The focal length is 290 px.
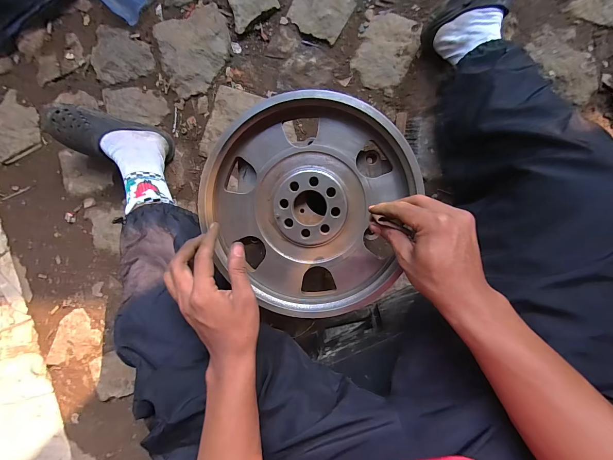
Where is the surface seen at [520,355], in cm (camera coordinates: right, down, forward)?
(18.8, 11.0, 25.9)

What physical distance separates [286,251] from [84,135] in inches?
22.32

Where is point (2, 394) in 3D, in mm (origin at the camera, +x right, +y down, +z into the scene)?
(-864, 466, 834)

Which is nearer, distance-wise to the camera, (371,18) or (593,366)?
(593,366)

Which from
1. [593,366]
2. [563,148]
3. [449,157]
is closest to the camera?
[593,366]

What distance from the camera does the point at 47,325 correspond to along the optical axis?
0.813 metres

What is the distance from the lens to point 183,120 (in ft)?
2.435

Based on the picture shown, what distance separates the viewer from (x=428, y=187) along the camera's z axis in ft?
2.224

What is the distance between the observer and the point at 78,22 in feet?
2.442

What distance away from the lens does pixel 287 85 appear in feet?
2.339

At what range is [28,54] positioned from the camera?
77.3cm

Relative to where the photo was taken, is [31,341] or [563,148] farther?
[31,341]

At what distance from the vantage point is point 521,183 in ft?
1.297

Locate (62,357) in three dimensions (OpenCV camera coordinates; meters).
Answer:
(-0.641, 0.334, 0.773)

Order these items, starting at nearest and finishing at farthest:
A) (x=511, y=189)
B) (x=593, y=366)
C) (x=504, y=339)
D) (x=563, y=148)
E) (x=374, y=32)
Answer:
1. (x=504, y=339)
2. (x=593, y=366)
3. (x=563, y=148)
4. (x=511, y=189)
5. (x=374, y=32)

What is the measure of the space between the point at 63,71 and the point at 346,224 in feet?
2.841

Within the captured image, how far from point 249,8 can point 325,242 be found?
0.615 meters

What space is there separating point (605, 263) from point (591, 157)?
12.4 cm

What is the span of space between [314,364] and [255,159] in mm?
315

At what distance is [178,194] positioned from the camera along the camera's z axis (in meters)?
0.749

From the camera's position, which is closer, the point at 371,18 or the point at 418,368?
the point at 418,368

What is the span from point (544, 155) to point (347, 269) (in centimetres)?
29.7

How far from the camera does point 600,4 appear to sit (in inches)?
23.75
